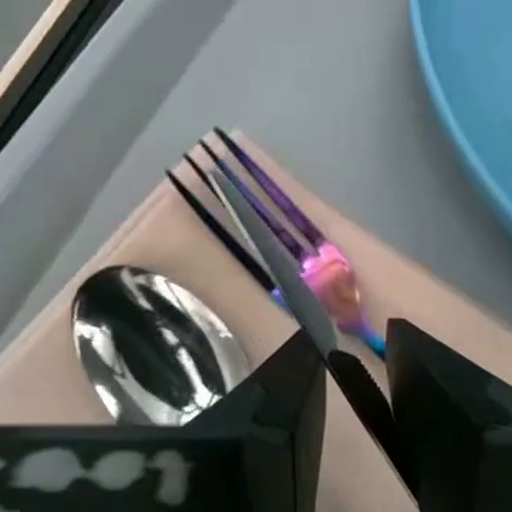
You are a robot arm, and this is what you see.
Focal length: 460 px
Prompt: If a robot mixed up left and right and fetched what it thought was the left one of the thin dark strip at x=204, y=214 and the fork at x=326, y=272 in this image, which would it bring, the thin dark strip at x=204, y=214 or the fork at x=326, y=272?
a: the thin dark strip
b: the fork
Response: b

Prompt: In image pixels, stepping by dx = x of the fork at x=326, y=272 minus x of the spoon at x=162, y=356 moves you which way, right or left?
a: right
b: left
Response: a

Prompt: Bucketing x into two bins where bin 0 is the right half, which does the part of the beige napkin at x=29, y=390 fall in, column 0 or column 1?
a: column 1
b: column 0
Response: a

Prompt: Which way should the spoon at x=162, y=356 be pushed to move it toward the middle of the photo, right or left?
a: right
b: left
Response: a

